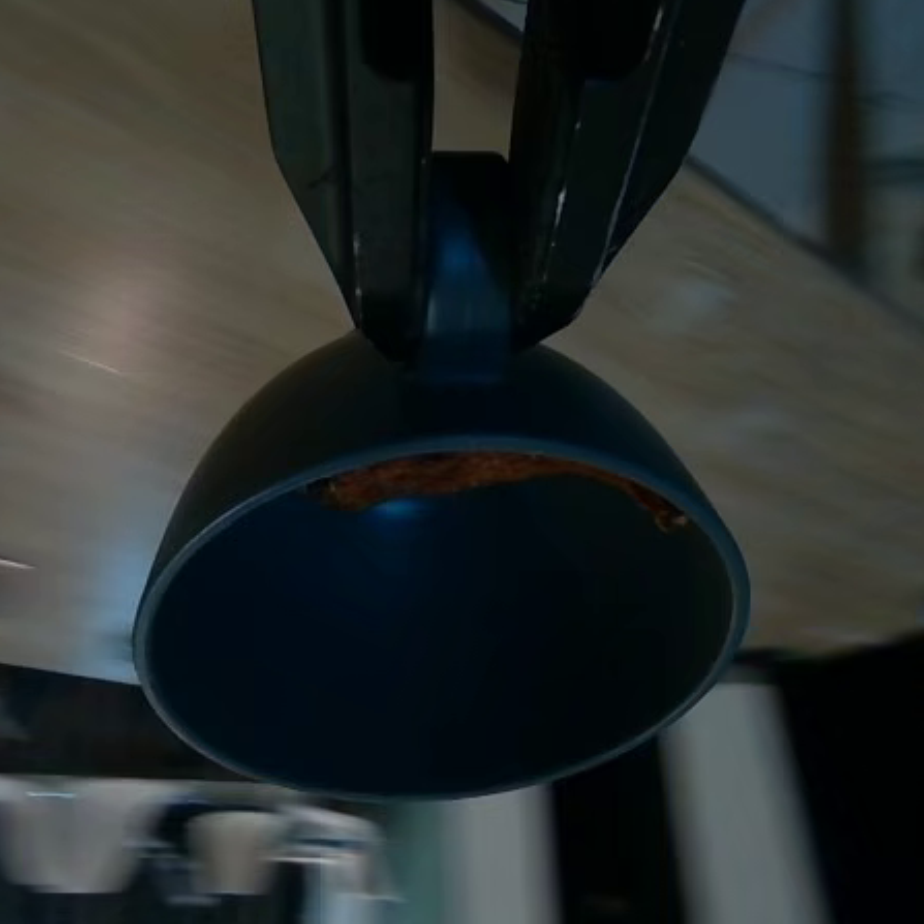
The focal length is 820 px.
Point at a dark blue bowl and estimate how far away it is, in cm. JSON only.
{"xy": [484, 639], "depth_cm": 17.3}
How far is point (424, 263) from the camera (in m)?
0.08
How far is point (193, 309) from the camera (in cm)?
32.8
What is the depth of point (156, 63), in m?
0.23
